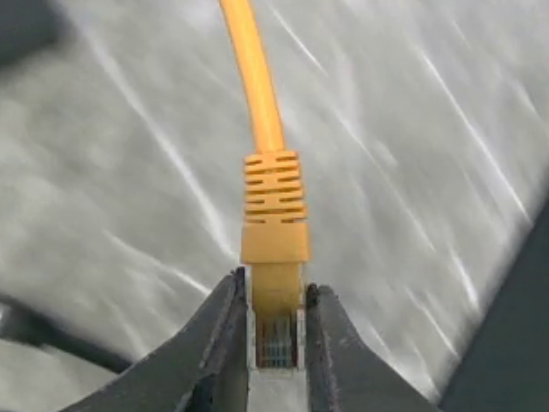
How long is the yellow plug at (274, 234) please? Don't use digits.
four centimetres
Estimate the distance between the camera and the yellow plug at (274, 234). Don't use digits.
fourteen centimetres
